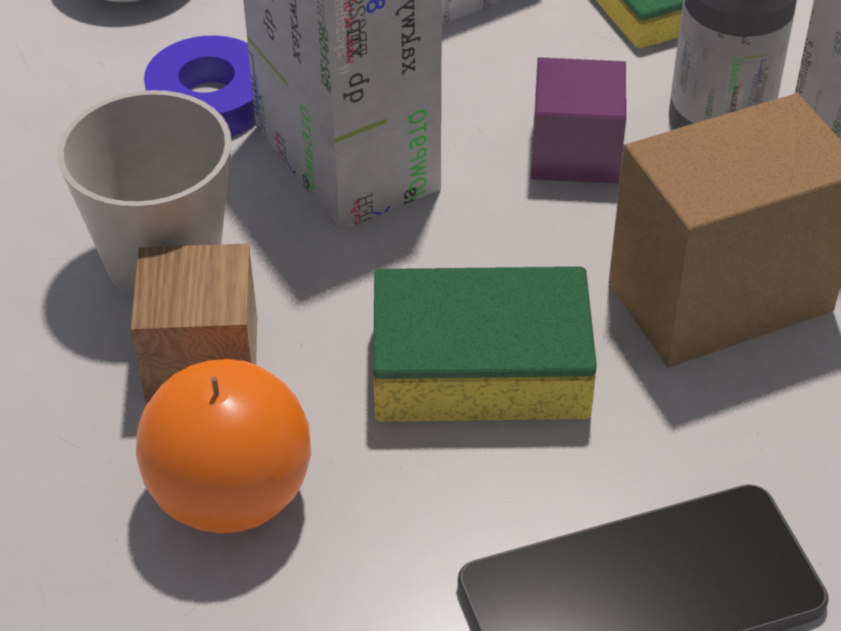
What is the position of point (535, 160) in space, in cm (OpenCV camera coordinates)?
(6.2, -8.3, 90.1)

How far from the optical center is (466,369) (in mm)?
770

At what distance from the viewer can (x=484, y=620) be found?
0.71m

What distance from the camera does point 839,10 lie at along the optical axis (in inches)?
31.93

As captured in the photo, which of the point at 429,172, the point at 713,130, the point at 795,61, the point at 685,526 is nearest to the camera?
the point at 685,526

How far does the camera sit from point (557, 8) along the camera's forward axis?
3.335 feet

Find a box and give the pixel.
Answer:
[729, 228]

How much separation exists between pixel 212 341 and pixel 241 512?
0.313 ft

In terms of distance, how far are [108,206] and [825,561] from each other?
36.8cm

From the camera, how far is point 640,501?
0.77 m

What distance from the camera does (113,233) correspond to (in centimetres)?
80.9

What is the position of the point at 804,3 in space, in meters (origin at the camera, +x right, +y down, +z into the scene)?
(0.234, -0.190, 1.019)

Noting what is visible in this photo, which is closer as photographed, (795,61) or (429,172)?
(429,172)

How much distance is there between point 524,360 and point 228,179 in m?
0.23

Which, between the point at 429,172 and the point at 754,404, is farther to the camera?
the point at 429,172

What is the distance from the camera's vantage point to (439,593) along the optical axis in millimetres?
733

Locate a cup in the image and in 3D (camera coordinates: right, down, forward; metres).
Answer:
[147, 167], at (-0.142, -0.077, 0.867)

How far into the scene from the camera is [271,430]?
2.346 ft

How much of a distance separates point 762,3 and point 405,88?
0.621 ft
